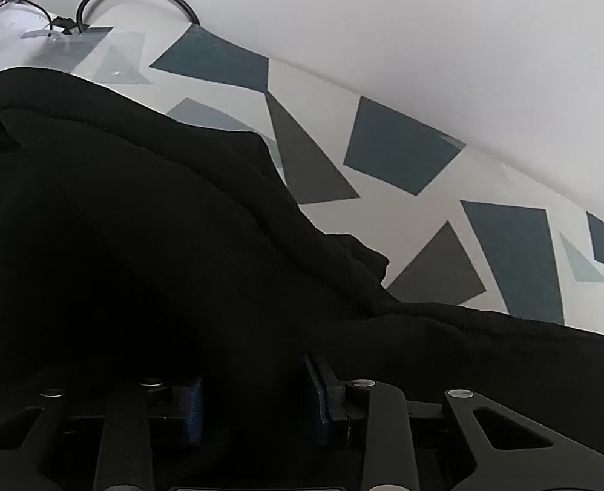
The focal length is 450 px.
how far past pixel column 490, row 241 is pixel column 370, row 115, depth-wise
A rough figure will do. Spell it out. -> six centimetres
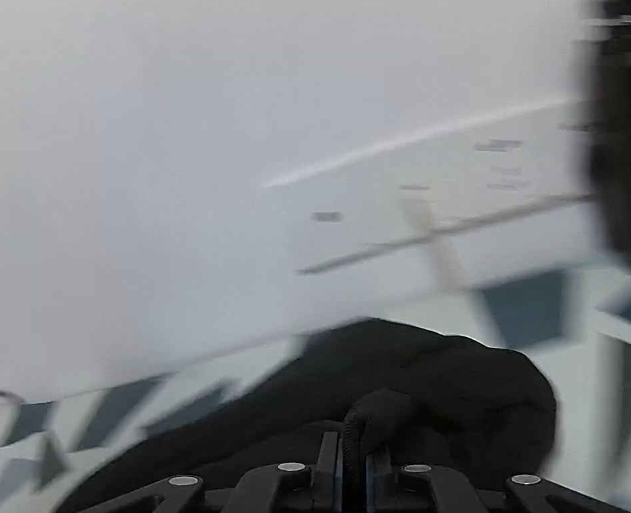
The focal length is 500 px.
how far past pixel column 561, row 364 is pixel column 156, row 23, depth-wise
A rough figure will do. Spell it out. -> nine centimetres
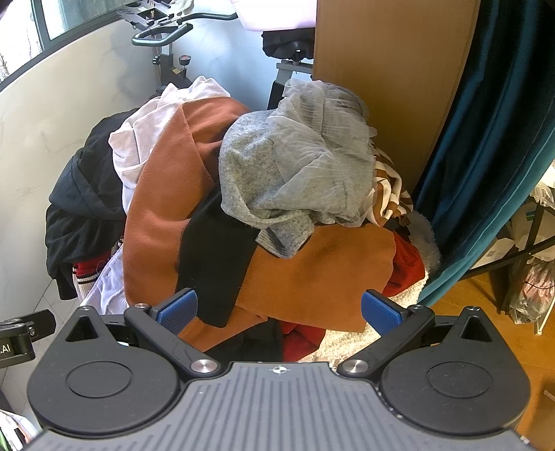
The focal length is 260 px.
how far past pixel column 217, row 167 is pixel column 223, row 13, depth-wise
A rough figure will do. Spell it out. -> fifty centimetres
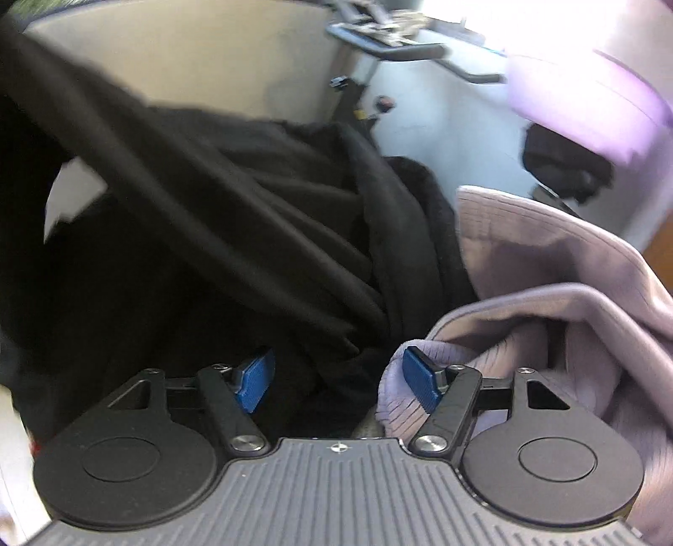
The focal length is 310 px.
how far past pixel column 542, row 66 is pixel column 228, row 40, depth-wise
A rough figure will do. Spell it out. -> thirty-eight centimetres
